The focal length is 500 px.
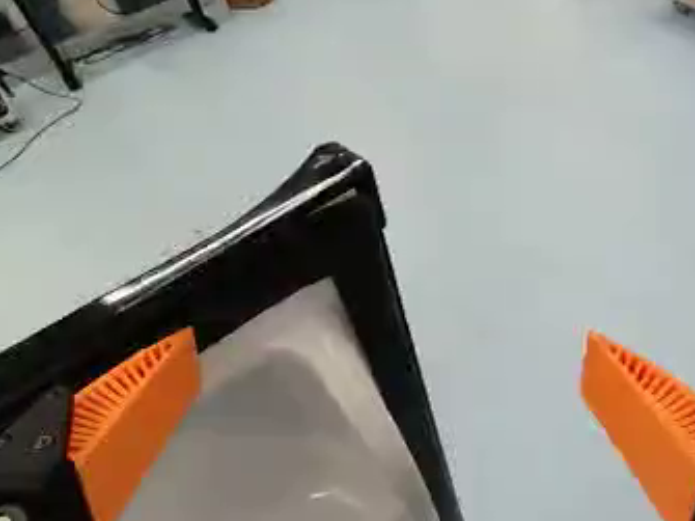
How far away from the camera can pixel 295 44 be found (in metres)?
2.642

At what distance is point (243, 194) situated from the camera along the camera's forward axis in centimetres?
172.1

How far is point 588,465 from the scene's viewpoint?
0.840 m

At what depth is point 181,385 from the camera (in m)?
0.176

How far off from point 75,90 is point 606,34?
110.05 inches

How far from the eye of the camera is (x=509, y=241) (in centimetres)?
127.1

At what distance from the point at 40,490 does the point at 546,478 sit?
90.1 centimetres

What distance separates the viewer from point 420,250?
4.361 ft

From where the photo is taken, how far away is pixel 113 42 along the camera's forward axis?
329.2 centimetres

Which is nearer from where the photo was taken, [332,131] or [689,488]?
[689,488]

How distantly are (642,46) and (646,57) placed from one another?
93 millimetres

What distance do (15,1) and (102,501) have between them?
349.6 cm

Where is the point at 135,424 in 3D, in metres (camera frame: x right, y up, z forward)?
(-0.059, -0.046, 0.147)

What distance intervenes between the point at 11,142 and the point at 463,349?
2.543m

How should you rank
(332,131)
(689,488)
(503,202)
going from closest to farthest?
1. (689,488)
2. (503,202)
3. (332,131)

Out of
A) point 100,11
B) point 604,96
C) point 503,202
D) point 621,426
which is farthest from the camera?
point 100,11

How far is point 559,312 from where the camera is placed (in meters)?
1.078

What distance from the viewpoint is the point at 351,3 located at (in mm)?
2940

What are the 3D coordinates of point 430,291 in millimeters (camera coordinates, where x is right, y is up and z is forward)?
(208, -78, 1214)

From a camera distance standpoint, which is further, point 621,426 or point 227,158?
point 227,158

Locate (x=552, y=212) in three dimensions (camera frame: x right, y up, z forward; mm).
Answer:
(566, 129, 1307)

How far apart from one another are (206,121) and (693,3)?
2069 mm

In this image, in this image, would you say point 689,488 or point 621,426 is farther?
point 621,426
